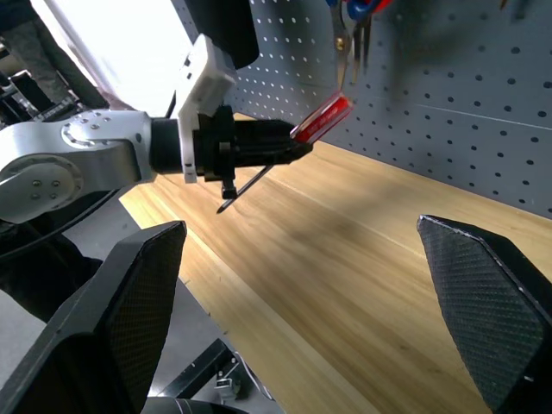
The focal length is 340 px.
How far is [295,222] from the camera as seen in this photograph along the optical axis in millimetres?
441

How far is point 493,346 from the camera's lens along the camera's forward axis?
0.070 meters

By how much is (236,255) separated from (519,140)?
324 mm

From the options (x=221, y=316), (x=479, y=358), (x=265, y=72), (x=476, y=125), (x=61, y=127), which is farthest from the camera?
(x=265, y=72)

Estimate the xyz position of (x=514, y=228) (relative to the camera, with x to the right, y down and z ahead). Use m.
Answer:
(0.234, 0.021, 0.324)

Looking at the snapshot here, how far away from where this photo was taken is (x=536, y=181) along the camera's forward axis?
1.001 feet

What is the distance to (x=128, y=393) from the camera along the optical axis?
0.215 feet

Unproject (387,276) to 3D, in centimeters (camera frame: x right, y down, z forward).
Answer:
(11.7, 7.1, 34.2)

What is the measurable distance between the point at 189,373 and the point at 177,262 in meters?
0.982

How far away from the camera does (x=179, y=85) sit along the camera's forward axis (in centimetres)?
26.4

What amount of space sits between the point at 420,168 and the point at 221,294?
0.284 m

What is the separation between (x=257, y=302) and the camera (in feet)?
1.249

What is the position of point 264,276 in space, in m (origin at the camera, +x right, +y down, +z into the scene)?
(-0.009, 0.082, 0.401)

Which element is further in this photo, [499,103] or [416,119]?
[416,119]

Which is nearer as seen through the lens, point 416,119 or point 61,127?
point 61,127

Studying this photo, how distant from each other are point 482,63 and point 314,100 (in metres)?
0.244

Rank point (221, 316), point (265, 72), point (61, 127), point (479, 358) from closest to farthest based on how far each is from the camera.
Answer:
point (479, 358) → point (61, 127) → point (221, 316) → point (265, 72)

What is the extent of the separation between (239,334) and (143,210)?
0.319 metres

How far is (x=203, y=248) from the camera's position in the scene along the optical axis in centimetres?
47.2

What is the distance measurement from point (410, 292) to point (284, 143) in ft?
0.613

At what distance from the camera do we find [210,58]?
0.784 ft

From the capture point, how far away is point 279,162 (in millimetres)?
342

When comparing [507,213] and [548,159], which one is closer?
[548,159]
